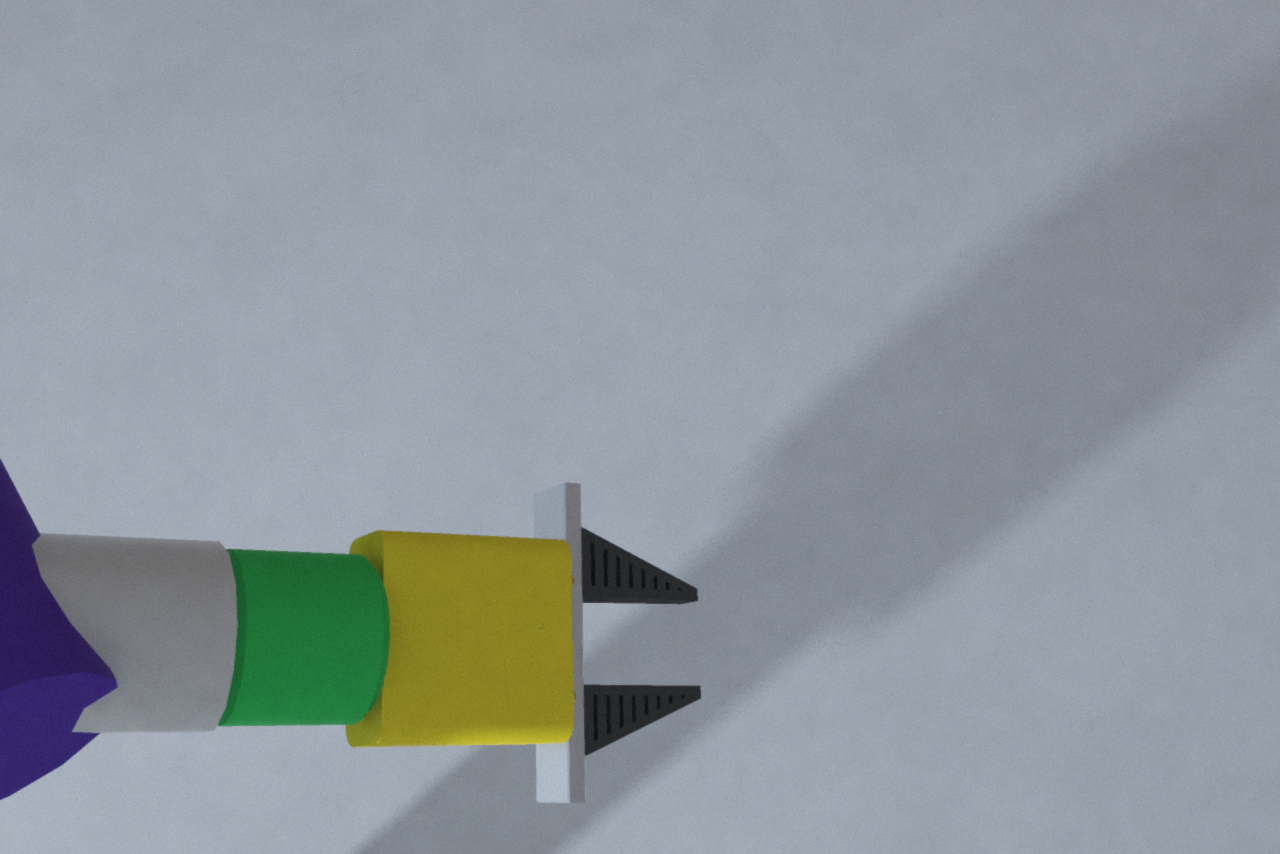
Depth-wise, how much farther is point (429,784) than point (75,588)?
(a) 3.5in
(b) 1.8in
(c) 6.8in
(d) 13.2in
d

Estimate depth: point (24,527).
(a) 7.3in
(b) 15.5in
(c) 10.7in
b

Is point (887,764) farther from the camera than point (466,632)?
(a) No
(b) Yes
b

What's the camera depth reading for point (358,599)?
(a) 28.7in
(b) 16.6in
b

Say whether point (360,590) is located less than 40in from the camera that shot this.
(a) Yes
(b) No
a

Measure point (358,599) to point (24,527), straight line.
(a) 1.2in
(b) 2.0in
(c) 0.7in
(d) 3.4in
d

